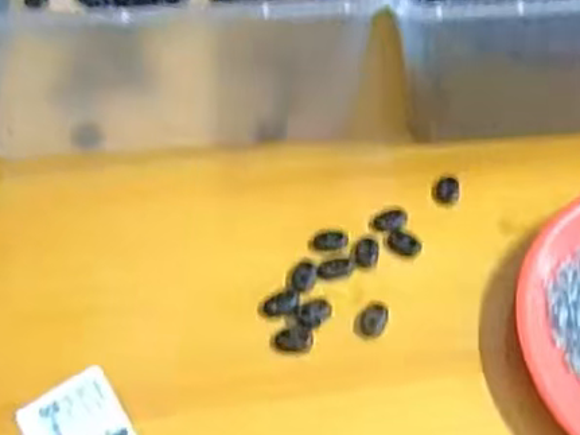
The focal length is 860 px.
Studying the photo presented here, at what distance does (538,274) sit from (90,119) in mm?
319

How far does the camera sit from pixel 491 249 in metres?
0.533

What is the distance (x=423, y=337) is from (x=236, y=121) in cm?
19.9

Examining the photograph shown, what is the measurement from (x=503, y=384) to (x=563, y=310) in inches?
2.14

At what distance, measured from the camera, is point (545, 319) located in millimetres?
489

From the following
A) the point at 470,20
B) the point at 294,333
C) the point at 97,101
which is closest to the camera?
the point at 470,20

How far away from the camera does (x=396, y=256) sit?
53.7 cm

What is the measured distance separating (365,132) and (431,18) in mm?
139

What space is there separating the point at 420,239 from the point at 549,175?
10.7cm

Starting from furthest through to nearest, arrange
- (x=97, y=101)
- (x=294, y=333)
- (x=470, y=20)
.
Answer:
(x=97, y=101)
(x=294, y=333)
(x=470, y=20)

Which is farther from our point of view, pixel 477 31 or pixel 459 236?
pixel 459 236

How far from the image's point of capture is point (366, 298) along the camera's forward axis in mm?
527

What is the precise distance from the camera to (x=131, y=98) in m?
0.616

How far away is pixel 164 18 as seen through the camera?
0.654 meters

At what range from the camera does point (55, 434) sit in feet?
1.614

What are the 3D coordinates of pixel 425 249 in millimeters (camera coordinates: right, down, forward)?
(85, 20, 539)

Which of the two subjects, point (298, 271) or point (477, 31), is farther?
point (298, 271)

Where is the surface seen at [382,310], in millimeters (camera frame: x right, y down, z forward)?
(55, 54, 511)

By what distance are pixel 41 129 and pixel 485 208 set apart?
0.303 meters

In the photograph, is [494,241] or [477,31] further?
[494,241]

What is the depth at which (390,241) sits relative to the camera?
1.773ft

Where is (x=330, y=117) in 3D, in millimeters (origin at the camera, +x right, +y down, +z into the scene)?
(28, -69, 593)

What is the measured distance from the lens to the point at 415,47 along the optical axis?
19.49 inches
